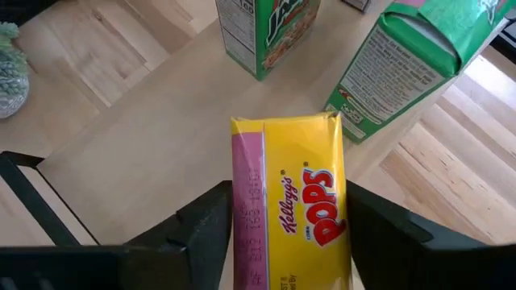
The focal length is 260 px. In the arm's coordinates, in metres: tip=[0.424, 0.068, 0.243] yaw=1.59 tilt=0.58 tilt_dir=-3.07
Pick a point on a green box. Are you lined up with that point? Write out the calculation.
Green box: at (429, 33)
Going straight down, the gripper lands at: (287, 189)
Error right in the image ≈ 0.058 m
Error up in the image ≈ 0.062 m
Image right, in the arm's axes = (cos(yaw), sin(yaw)) = (cos(1.59), sin(1.59)) = (-0.019, 1.000)
Image up, in the arm's axes = (-sin(yaw), cos(yaw)) = (-1.000, -0.019)
Move = error right × image right + error up × image up = 0.058 × (-0.019, 1.000) + 0.062 × (-1.000, -0.019) = (-0.063, 0.057) m
New position = tip + move = (0.424, 0.068) + (-0.063, 0.057) = (0.361, 0.125) m
Length of the move = √((-0.063)² + 0.057²) = 0.085 m
Lined up (within 0.02 m)? 0.085 ≥ 0.02, so no
